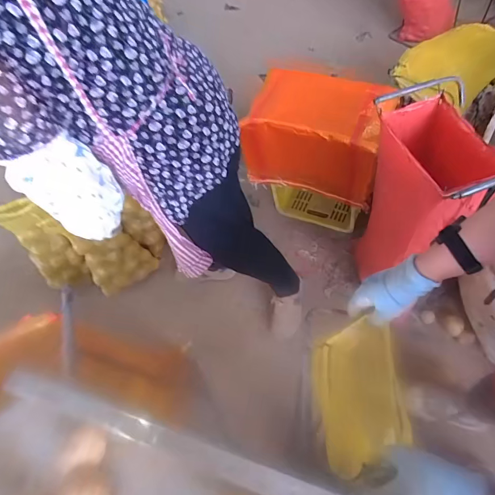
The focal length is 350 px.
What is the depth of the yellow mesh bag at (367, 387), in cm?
49.9
